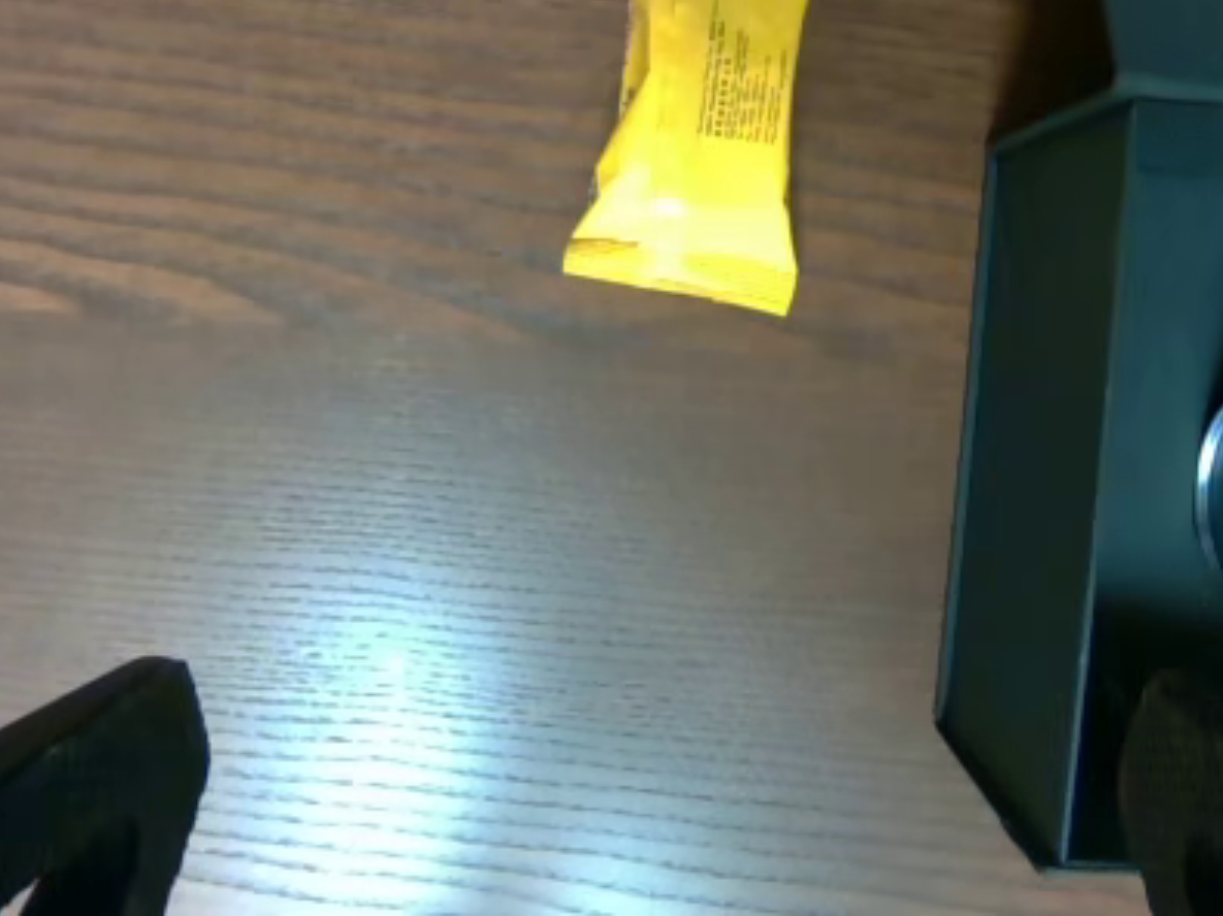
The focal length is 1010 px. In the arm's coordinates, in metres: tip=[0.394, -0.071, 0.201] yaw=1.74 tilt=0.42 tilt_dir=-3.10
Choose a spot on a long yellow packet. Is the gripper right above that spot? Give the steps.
Long yellow packet: pixel (682, 233)
Where the gripper would land: (614, 445)
Offset right in the image ≈ 0.018 m
Offset up in the image ≈ 0.062 m
Image right, in the arm's axes = (cos(yaw), sin(yaw)) = (cos(1.74), sin(1.74)) = (-0.168, 0.986)
Image up, in the arm's axes = (-sin(yaw), cos(yaw)) = (-0.986, -0.168)
Move = offset right × image right + offset up × image up = 0.018 × (-0.168, 0.986) + 0.062 × (-0.986, -0.168) = (-0.064, 0.007) m
Target = tip + move = (0.394, -0.071) + (-0.064, 0.007) = (0.330, -0.064) m
Distance to move = √((-0.064)² + 0.007²) = 0.064 m
Lined up (within 0.02 m)? 0.064 ≥ 0.02, so no
